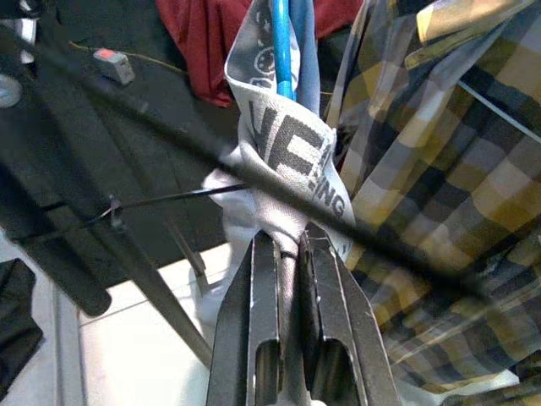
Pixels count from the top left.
[request] Give me the range from the camera to the surface at (330, 111). I need it in mm.
[reply] about 543 millimeters
[request] depth check: the surface at (354, 377) vs the surface at (405, 172), which is farther
[reply] the surface at (405, 172)
[request] I'd like the distance from the camera to the surface at (430, 153). I need it in mm.
[reply] about 421 millimeters
[request] Taking depth into account, what's the distance between the surface at (430, 153) and the surface at (330, 111)? I need it in mm.
[reply] about 180 millimeters
[request] What is the distance between the camera and the surface at (390, 162)? I need it in mm.
[reply] about 418 millimeters
[request] Okay, the surface at (43, 318) versus the surface at (466, 246): which one's closer to the camera?
[reply] the surface at (466, 246)
[request] What's the spatial distance between the surface at (390, 162) and the surface at (43, 318)? I need it in mm.
[reply] about 703 millimeters
